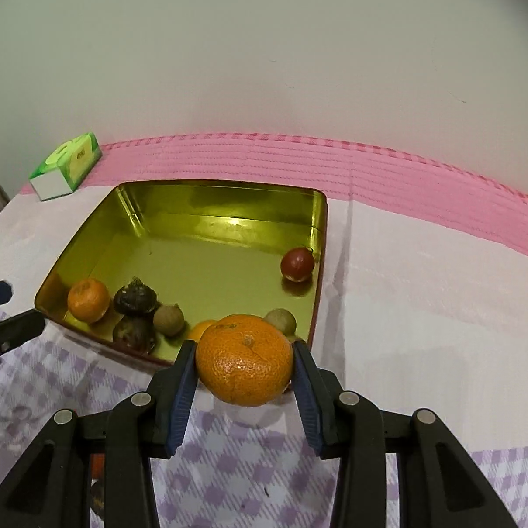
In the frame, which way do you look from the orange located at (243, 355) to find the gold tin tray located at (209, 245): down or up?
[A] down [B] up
[B]
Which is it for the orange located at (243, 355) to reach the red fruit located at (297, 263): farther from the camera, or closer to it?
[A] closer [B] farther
[B]
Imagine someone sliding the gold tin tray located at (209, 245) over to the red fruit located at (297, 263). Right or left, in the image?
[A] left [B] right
[B]
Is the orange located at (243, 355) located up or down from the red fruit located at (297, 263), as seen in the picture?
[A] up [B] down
[B]
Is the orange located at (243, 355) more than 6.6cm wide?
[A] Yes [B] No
[B]
